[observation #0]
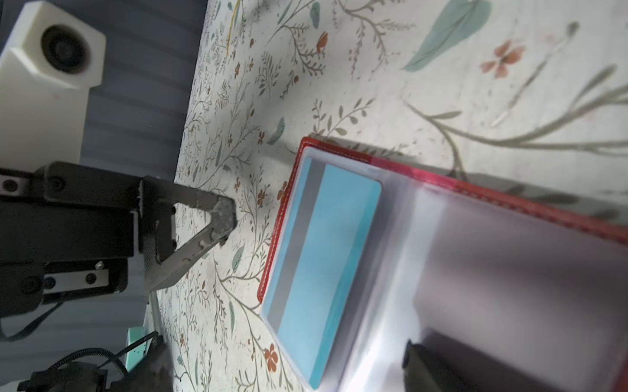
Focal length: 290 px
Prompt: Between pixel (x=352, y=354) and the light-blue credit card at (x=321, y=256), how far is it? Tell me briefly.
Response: Approximately 1.5 in.

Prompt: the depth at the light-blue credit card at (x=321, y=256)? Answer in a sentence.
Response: The camera is 5.2 in from the light-blue credit card at (x=321, y=256).

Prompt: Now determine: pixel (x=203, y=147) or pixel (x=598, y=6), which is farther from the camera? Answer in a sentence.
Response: Pixel (x=203, y=147) is more distant.

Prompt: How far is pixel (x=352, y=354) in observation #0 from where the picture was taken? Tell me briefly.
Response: Close to 4.6 in.

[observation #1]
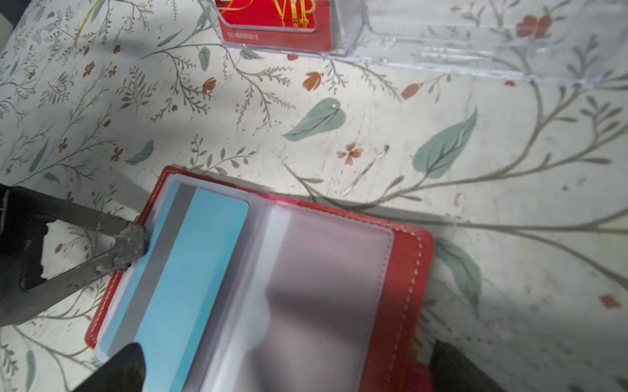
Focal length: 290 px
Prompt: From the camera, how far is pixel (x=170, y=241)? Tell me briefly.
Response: Somewhere near 5.6 in.

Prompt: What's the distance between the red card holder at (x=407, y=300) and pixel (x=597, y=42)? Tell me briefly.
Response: roughly 4.5 in

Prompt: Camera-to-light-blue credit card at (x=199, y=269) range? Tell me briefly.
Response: Looks like 5.2 in.

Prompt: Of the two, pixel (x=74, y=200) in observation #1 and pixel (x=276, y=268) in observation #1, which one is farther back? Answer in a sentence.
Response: Pixel (x=74, y=200) in observation #1 is further.

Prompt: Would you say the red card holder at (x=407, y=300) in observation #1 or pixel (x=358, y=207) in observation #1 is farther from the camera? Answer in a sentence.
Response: Pixel (x=358, y=207) in observation #1 is farther.

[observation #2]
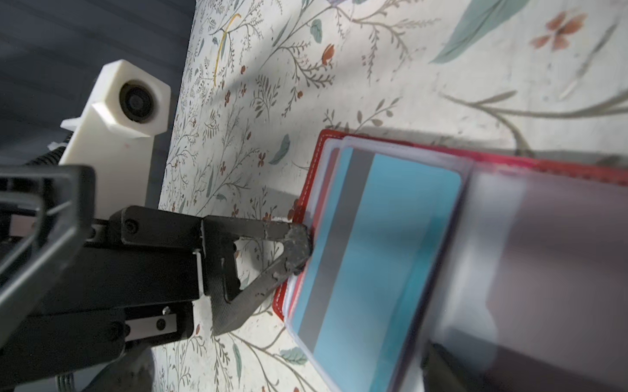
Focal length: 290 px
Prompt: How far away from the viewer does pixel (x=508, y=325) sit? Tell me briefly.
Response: Looks like 3.3 in.

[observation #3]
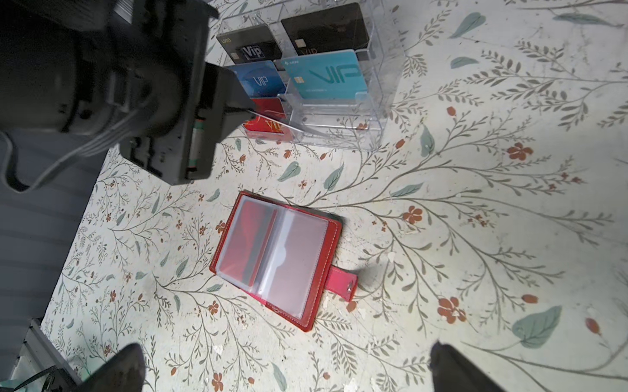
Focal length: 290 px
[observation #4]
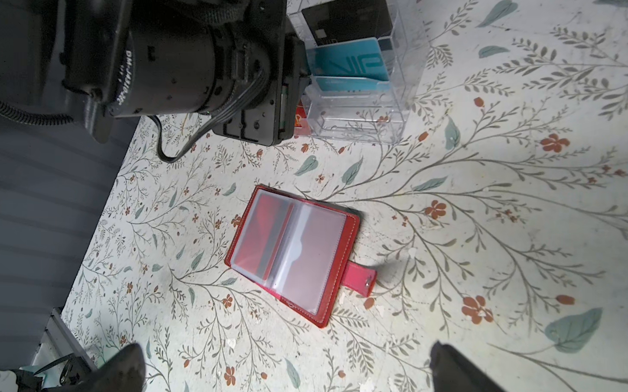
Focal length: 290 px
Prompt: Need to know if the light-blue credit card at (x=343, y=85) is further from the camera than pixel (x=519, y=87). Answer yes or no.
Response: yes

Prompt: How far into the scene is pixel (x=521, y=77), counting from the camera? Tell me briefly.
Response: 10.0 in, roughly.

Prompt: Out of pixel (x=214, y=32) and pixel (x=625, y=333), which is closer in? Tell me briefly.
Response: Pixel (x=214, y=32), I think.

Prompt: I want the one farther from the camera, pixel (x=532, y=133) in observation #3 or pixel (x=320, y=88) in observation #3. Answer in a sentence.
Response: Pixel (x=320, y=88) in observation #3 is further.

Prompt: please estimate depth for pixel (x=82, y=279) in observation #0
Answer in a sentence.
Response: It's about 6.0 in away.

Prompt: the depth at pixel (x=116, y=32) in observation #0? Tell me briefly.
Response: 20.3 in from the camera.

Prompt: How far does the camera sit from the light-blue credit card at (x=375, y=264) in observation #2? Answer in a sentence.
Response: The depth is 4.5 in.

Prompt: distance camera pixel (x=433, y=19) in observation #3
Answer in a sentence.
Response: It's about 12.5 in away.

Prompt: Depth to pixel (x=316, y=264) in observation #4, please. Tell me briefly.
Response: About 11.5 in.

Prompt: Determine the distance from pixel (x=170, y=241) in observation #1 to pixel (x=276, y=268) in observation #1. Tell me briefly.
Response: Roughly 2.4 in in a straight line.

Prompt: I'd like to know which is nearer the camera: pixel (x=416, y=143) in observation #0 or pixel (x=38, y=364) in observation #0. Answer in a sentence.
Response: That's pixel (x=416, y=143) in observation #0.

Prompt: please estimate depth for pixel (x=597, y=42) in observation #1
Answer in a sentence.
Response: It's about 4.6 in away.

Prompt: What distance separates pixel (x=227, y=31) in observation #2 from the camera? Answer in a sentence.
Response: Its depth is about 14.0 in.

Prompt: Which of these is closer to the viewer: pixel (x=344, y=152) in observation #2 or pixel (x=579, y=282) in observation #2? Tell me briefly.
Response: Pixel (x=579, y=282) in observation #2, I think.

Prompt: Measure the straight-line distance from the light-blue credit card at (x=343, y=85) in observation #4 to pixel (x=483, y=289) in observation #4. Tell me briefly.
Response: roughly 8.5 in

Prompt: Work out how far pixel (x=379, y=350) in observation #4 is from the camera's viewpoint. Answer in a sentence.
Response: Its depth is about 9.6 in.

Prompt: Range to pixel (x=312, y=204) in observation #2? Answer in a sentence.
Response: Its depth is about 6.0 in.

